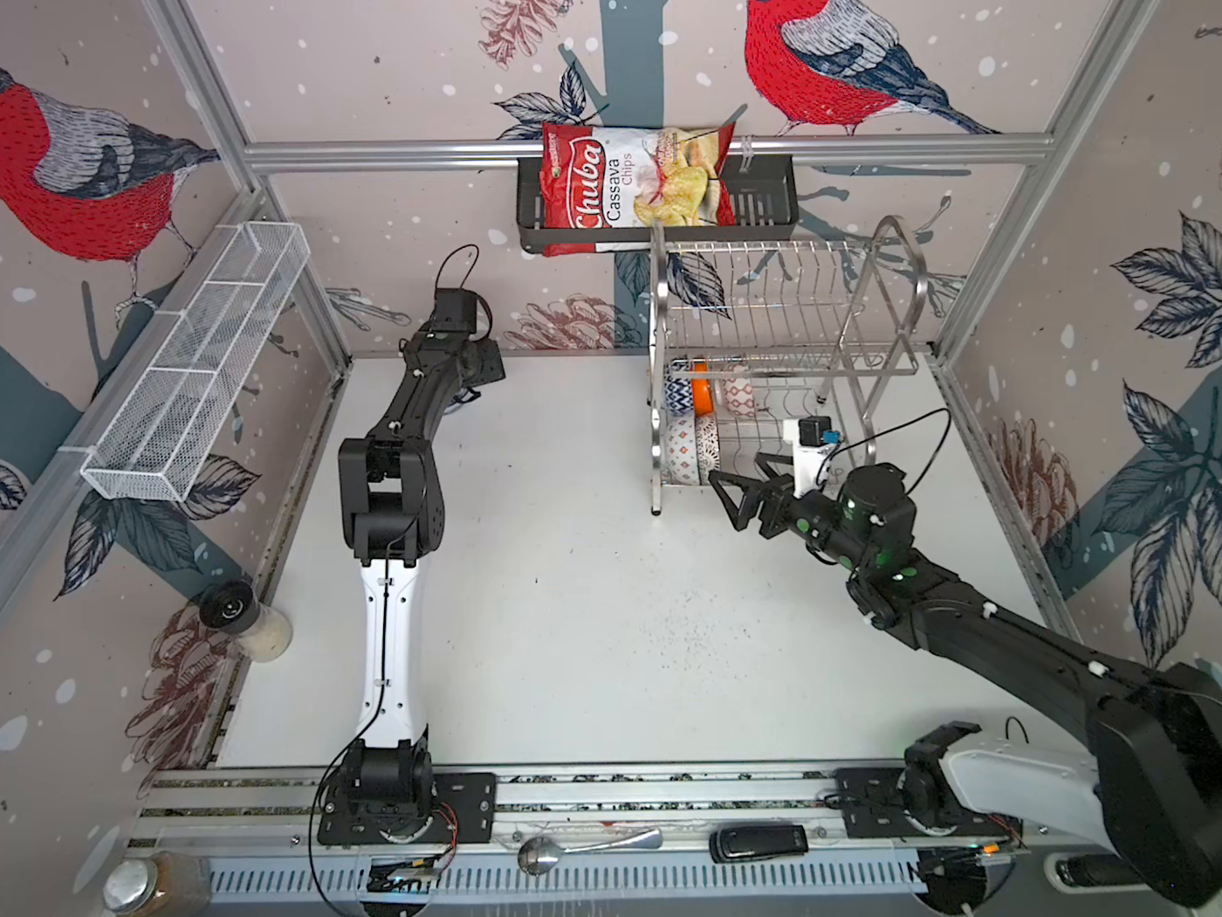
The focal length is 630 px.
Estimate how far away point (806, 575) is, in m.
0.936
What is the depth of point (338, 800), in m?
0.745
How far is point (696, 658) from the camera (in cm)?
86.2
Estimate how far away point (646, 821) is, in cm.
73.6
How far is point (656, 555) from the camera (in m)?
0.963
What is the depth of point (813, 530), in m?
0.715
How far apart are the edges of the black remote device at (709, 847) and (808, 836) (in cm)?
11.3
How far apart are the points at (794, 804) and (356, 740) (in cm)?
50.8
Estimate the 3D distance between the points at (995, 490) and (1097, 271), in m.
0.385
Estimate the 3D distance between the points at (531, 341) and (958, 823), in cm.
99.3
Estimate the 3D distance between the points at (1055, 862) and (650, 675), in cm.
48.3
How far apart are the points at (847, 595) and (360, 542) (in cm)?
50.7
